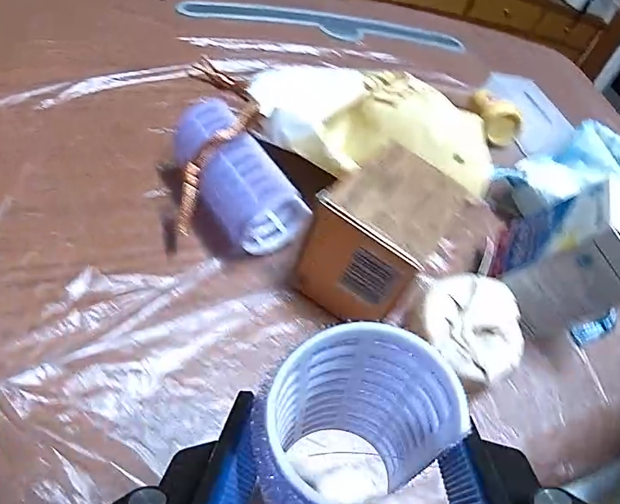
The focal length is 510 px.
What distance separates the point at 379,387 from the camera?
0.115 m

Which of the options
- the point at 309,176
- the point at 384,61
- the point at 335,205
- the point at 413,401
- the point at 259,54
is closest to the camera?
the point at 413,401

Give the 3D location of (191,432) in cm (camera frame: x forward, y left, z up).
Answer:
(17.6, 4.5, -6.7)

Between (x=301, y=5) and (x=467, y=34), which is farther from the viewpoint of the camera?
(x=467, y=34)

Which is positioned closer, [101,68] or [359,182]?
[359,182]

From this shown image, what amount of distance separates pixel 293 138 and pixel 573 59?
278.4cm

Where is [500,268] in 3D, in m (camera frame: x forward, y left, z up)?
(0.242, -0.096, -0.007)

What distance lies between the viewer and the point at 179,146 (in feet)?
0.761

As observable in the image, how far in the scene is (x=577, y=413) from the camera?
227mm

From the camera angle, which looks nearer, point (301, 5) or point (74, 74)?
point (74, 74)

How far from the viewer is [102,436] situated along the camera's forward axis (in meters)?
0.165

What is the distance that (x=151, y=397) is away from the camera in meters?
0.180

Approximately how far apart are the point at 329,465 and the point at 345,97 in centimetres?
16.9

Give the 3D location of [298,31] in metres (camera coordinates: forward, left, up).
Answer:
(0.385, 0.012, 0.181)

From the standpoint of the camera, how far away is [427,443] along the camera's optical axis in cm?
10.4

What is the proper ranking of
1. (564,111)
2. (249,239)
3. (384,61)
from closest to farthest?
1. (249,239)
2. (384,61)
3. (564,111)

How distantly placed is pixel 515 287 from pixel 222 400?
0.149 meters

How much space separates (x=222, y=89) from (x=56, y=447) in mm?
234

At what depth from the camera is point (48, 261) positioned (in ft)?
0.668

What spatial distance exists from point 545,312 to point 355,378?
16.0cm

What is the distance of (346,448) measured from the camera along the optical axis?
18.8 cm

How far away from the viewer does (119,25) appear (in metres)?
0.333

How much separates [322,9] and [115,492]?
418 mm
